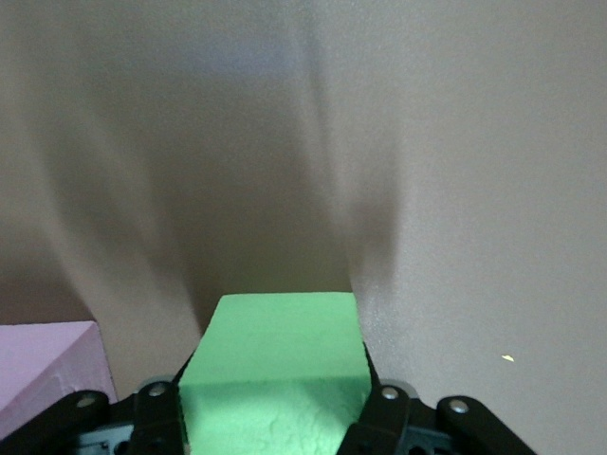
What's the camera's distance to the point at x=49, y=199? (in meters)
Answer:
0.154 meters.
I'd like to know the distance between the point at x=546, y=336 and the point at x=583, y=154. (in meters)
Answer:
0.085 meters.
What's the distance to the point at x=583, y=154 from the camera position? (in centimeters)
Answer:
14.8 centimeters.
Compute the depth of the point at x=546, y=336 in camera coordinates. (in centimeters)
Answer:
17.3 centimeters.
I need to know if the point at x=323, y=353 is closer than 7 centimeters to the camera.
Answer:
No.
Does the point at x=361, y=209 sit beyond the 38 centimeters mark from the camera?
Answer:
No.
